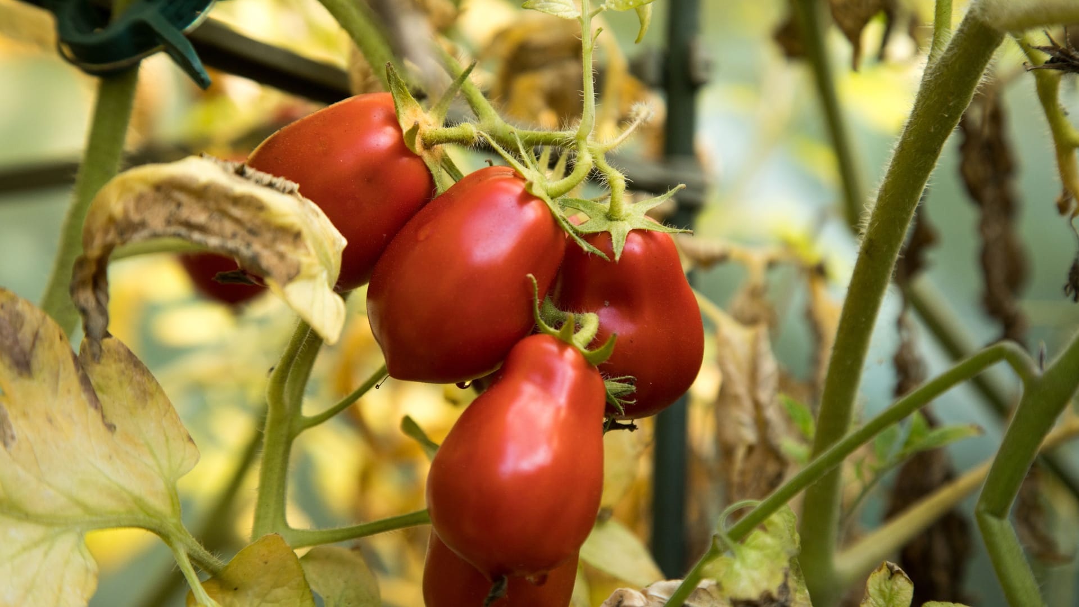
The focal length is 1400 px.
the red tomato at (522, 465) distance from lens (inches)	14
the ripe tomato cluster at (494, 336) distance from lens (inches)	15
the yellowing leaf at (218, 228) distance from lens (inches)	14
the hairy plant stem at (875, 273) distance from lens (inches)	18
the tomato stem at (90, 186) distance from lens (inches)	19
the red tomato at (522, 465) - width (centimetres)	4
